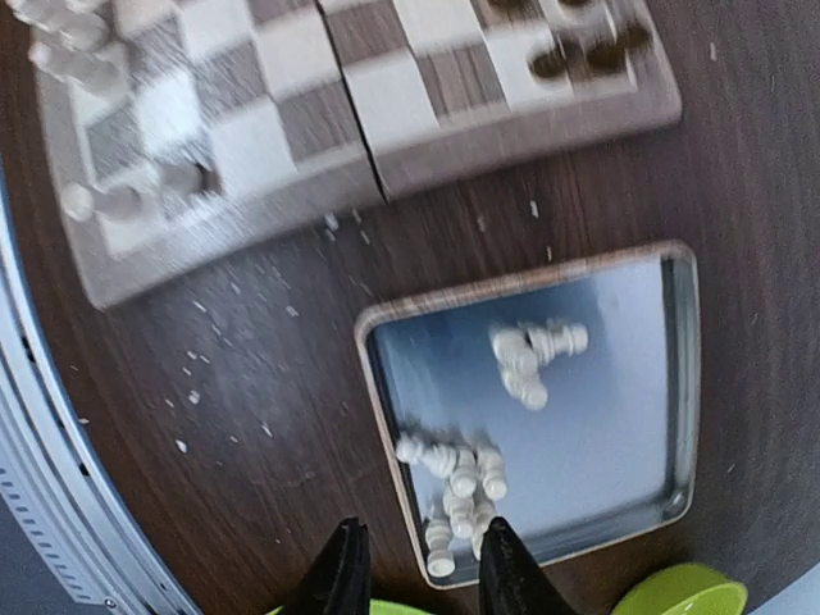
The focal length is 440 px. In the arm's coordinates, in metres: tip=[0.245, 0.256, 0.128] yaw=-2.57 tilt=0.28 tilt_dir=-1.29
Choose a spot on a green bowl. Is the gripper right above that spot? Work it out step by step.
Green bowl: pixel (687, 588)
Going straight down, the gripper lands at: (402, 387)
Gap right in the picture: about 0.175 m
Gap up in the picture: about -0.145 m
Picture right, in the arm's axes = (cos(yaw), sin(yaw)) = (cos(-2.57), sin(-2.57)) = (-0.841, -0.541)
Picture up, in the arm's axes = (-sin(yaw), cos(yaw)) = (0.541, -0.841)
Move = gap right * picture right + gap up * picture up = 0.175 * (-0.841, -0.541) + (-0.145) * (0.541, -0.841) = (-0.226, 0.027) m
Goal = tip + move = (0.245, 0.256) + (-0.226, 0.027) = (0.019, 0.283) m
Length of the move = sqrt((-0.226)^2 + 0.027^2) = 0.228 m
Lined up (within 0.02 m)? 0.228 >= 0.02, so no
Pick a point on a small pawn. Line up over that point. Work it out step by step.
Small pawn: pixel (437, 534)
Going straight down, the gripper lands at: (402, 387)
Gap right in the picture: about 0.016 m
Gap up in the picture: about -0.085 m
Picture right, in the arm's axes = (cos(yaw), sin(yaw)) = (cos(-2.57), sin(-2.57)) = (-0.841, -0.541)
Picture up, in the arm's axes = (-sin(yaw), cos(yaw)) = (0.541, -0.841)
Move = gap right * picture right + gap up * picture up = 0.016 * (-0.841, -0.541) + (-0.085) * (0.541, -0.841) = (-0.059, 0.063) m
Goal = tip + move = (0.245, 0.256) + (-0.059, 0.063) = (0.186, 0.319) m
Length of the move = sqrt((-0.059)^2 + 0.063^2) = 0.086 m
Already lined up (within 0.02 m)? 0.086 >= 0.02, so no
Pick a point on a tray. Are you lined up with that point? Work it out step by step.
Tray: pixel (598, 461)
Going straight down, the gripper lands at: (402, 387)
Gap right in the picture: about 0.108 m
Gap up in the picture: about -0.053 m
Picture right, in the arm's axes = (cos(yaw), sin(yaw)) = (cos(-2.57), sin(-2.57)) = (-0.841, -0.541)
Picture up, in the arm's axes = (-sin(yaw), cos(yaw)) = (0.541, -0.841)
Move = gap right * picture right + gap up * picture up = 0.108 * (-0.841, -0.541) + (-0.053) * (0.541, -0.841) = (-0.120, -0.014) m
Goal = tip + move = (0.245, 0.256) + (-0.120, -0.014) = (0.125, 0.242) m
Length of the move = sqrt((-0.120)^2 + (-0.014)^2) = 0.121 m
Lined up (within 0.02 m)? 0.121 >= 0.02, so no
